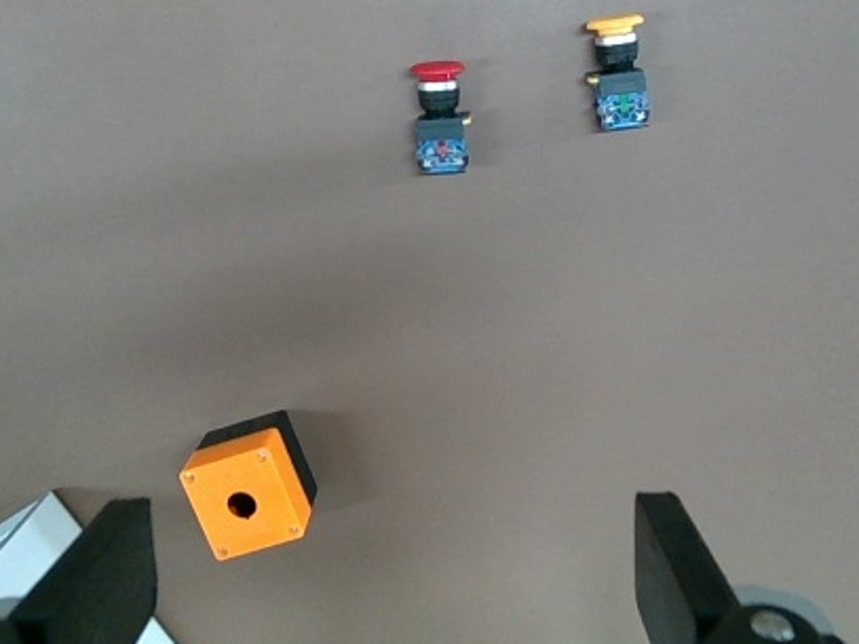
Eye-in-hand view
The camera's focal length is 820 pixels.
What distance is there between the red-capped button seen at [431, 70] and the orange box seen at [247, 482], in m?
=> 0.327 m
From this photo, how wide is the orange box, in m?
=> 0.090 m
